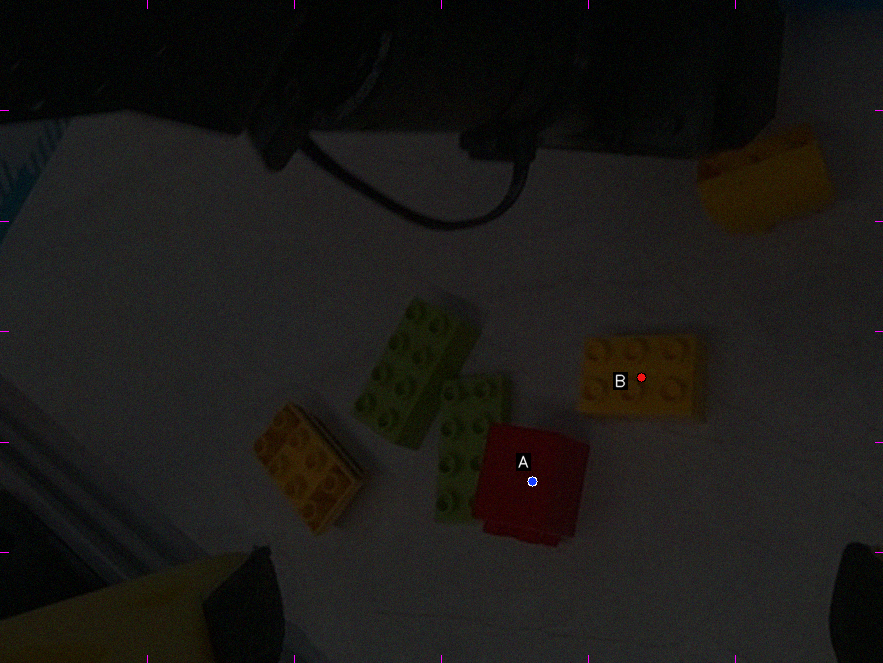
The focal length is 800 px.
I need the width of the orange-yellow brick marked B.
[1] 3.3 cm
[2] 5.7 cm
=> 1
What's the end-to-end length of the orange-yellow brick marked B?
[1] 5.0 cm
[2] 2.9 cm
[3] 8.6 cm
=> 1
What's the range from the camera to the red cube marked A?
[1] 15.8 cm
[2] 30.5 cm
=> 2
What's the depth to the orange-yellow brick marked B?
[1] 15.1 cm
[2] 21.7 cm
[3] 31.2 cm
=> 3
